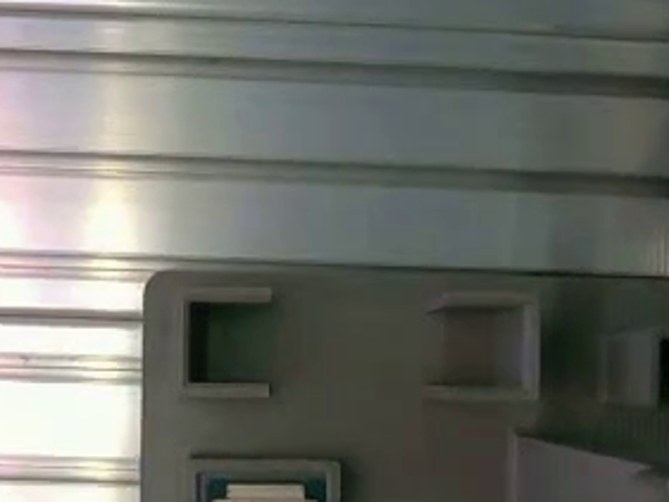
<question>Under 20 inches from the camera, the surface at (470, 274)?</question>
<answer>Yes</answer>
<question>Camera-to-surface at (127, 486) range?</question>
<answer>13.8 inches</answer>
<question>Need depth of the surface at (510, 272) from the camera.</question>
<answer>14.9 inches</answer>
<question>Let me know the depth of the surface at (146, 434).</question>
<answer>13.7 inches</answer>
